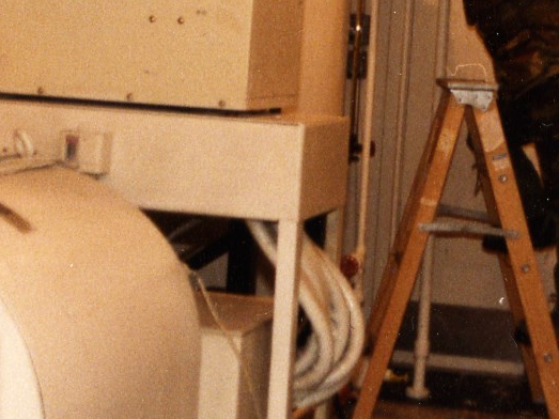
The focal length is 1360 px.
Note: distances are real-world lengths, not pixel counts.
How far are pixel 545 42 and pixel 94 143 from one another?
219 cm

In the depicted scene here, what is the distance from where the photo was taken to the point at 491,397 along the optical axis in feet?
14.8

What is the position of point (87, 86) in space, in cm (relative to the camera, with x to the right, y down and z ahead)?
(-37, -24, 261)

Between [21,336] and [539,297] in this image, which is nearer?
[21,336]

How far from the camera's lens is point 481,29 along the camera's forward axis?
4445mm

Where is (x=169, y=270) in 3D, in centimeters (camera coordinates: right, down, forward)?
(-18, 10, 226)

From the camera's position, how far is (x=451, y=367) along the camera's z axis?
4.84 metres

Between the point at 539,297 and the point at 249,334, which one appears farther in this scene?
the point at 539,297

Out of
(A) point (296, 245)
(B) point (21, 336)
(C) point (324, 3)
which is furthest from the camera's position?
(C) point (324, 3)

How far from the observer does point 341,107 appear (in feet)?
14.8

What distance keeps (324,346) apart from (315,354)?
0.16 ft

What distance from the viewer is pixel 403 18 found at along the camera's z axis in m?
4.86

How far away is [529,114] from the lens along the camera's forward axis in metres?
4.31

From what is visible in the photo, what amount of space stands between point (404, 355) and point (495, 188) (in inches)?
39.6

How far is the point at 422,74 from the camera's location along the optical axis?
4893 mm

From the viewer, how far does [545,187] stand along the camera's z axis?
4.35 meters

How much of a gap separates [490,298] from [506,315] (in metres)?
0.08

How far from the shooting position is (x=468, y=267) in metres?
4.95

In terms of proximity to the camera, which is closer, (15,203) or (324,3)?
(15,203)

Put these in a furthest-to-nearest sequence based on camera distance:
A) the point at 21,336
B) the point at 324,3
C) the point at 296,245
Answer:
the point at 324,3, the point at 296,245, the point at 21,336

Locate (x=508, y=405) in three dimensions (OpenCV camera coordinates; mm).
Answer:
(735, 627, 4415)

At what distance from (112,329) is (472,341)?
3089 mm

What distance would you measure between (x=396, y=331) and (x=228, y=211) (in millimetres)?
1744
